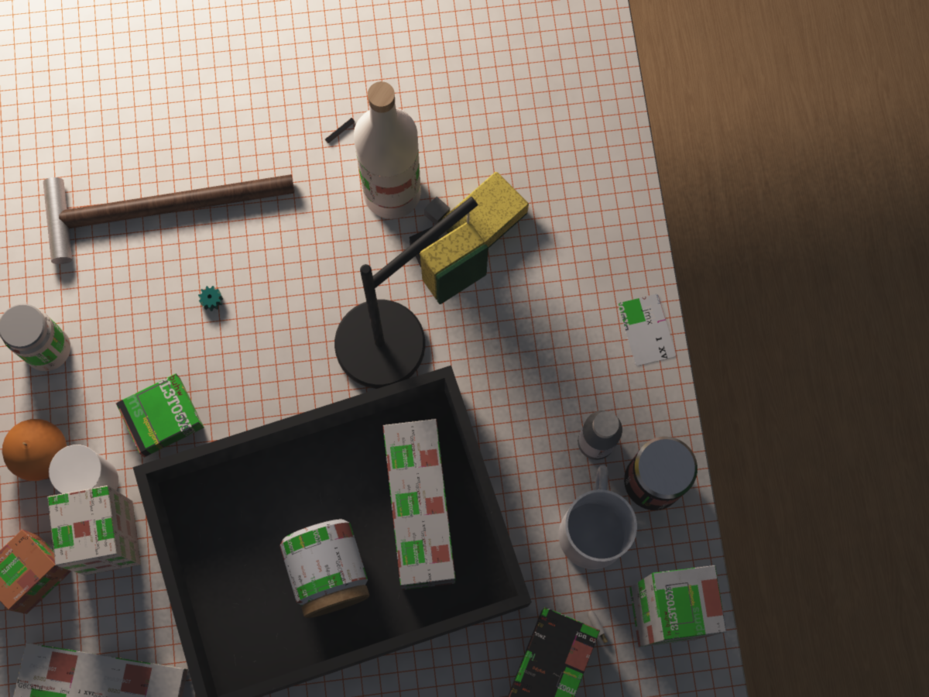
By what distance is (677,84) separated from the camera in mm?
2589

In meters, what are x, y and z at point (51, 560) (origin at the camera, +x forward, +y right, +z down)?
(1.612, -0.485, 0.248)

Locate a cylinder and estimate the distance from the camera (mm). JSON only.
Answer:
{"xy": [80, 470], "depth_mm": 1622}

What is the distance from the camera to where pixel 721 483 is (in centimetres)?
240.2

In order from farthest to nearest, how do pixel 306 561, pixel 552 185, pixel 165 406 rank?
pixel 552 185 → pixel 165 406 → pixel 306 561

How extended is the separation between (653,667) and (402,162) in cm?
67.7

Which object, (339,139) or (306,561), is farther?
(339,139)

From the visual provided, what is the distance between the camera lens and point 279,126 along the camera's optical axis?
6.003 ft

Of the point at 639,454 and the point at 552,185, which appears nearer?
the point at 639,454

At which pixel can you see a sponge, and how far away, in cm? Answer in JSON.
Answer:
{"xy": [494, 209], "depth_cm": 176.8}

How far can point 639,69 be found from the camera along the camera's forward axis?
1.86 metres

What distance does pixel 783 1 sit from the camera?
263.4 cm

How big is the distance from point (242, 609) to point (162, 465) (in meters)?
0.20

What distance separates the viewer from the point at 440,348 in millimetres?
1757

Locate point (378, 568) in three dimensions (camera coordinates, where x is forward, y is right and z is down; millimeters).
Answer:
(1683, -106, 270)

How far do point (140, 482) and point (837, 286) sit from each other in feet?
4.57

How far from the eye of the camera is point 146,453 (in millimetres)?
1704

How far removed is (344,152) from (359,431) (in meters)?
0.38

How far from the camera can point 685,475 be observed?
1608 millimetres
